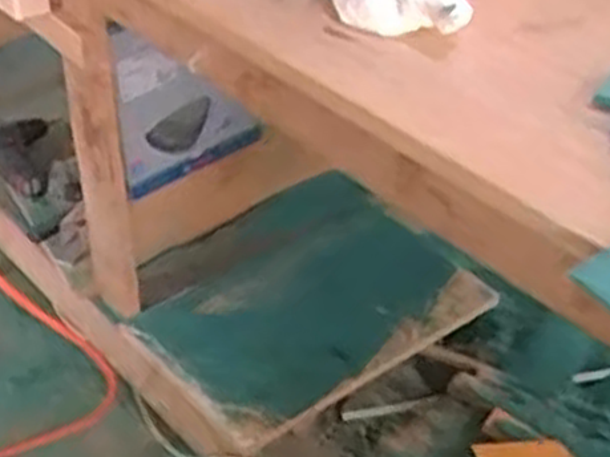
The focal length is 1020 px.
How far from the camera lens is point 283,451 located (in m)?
1.41

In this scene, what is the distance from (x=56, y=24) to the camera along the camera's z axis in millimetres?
1170

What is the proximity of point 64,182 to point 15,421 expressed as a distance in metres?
0.39

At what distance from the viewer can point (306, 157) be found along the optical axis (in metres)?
1.64

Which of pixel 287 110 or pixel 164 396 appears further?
pixel 164 396

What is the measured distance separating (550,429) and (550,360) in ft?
0.37

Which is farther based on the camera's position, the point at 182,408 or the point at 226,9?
the point at 182,408

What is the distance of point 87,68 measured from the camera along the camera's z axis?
1204mm

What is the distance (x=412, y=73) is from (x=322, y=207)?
34.48 inches

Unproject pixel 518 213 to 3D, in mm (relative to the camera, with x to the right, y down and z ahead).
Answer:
(129, -9, 620)

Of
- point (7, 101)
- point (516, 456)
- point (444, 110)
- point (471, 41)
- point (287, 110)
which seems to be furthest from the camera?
point (7, 101)

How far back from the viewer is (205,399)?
1.29 m

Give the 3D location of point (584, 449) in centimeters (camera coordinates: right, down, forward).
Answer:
(39.1, 31.0, 142.6)

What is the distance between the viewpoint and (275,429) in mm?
1257

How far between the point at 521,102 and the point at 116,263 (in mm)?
825

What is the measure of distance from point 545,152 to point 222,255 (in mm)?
1078

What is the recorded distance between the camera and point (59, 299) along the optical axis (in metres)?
1.49

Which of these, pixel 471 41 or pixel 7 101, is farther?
pixel 7 101

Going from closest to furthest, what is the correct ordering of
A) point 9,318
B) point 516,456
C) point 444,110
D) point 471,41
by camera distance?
point 444,110 → point 471,41 → point 516,456 → point 9,318

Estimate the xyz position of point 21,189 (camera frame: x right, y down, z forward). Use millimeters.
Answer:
(-457, -63, 1649)

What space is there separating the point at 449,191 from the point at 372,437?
0.80 metres

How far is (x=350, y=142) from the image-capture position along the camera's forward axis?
2.660ft

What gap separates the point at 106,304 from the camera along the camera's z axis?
143.0cm
